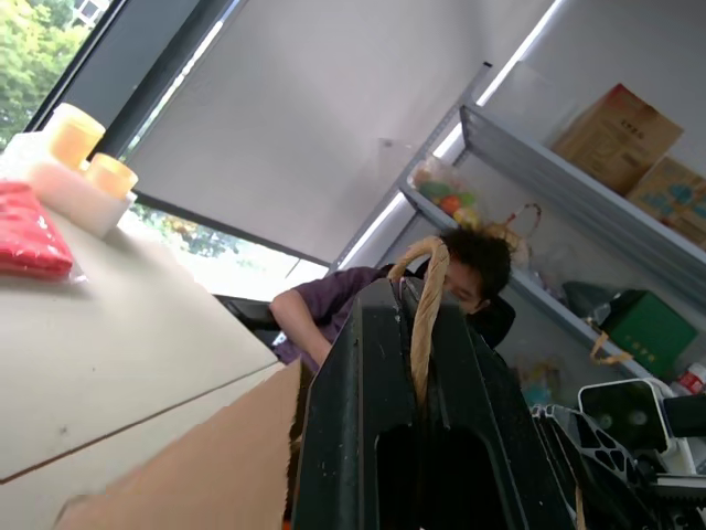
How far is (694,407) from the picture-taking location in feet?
0.73

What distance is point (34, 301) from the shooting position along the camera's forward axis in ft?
1.27

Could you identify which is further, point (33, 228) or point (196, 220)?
point (196, 220)

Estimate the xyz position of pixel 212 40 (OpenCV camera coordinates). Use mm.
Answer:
(-292, -470, 901)

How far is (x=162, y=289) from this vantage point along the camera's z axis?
0.59 meters

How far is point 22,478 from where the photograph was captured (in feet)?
0.84

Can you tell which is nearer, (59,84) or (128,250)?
(128,250)

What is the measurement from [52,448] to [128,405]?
8.4cm

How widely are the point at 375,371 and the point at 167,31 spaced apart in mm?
1009

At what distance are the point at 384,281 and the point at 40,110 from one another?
3.513 feet

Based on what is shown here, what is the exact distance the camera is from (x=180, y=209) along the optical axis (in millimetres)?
1089

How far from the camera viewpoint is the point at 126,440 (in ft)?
1.10

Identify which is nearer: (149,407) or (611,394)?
(611,394)

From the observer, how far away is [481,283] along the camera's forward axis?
106.9 cm

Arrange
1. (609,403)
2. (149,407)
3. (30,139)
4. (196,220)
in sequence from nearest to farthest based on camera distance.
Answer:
(609,403) < (149,407) < (30,139) < (196,220)

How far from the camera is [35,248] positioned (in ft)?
1.34

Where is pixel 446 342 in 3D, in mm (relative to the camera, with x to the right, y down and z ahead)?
(15, 12, 69)

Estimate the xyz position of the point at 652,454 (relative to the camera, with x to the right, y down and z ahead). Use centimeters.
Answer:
(15.5, 9.8, 22.2)

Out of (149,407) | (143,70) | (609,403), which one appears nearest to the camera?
(609,403)

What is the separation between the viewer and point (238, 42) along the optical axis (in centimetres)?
95.0

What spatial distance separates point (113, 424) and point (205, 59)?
814 millimetres

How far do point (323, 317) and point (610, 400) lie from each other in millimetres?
902

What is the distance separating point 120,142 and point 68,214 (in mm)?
392
